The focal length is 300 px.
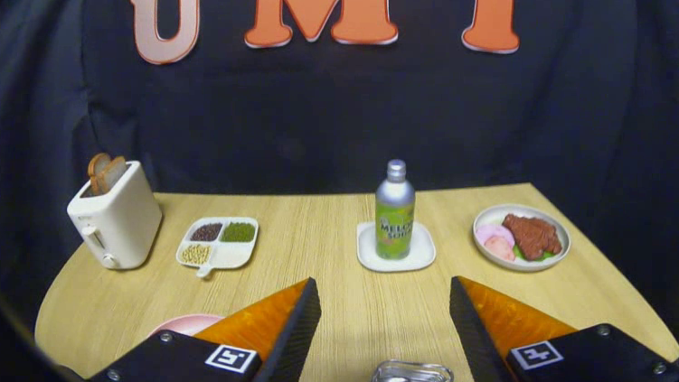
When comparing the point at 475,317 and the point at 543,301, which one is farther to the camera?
the point at 543,301

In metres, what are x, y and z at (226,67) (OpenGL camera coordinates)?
(-0.301, 0.347, -0.656)

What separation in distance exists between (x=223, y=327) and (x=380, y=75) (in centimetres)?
66.1

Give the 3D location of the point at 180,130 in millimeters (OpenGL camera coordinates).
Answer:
(-482, 190, -778)

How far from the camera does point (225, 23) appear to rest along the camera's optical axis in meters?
0.587

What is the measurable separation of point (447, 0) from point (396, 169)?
482 millimetres

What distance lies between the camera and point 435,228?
56.6cm

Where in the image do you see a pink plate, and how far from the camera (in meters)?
[187, 323], 0.348 meters

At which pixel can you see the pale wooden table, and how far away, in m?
(341,251), 0.539 m

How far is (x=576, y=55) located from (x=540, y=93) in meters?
0.173

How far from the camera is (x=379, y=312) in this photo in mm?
400

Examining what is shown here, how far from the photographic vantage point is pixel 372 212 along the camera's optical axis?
0.645 m

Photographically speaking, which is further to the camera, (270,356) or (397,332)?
(397,332)

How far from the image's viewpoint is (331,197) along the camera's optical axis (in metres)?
0.726

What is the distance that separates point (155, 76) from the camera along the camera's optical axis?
2.239 feet

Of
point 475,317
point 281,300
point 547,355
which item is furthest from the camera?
point 281,300

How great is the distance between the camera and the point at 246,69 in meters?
0.656

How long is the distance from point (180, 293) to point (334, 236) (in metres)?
0.327

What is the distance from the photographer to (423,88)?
0.636 meters
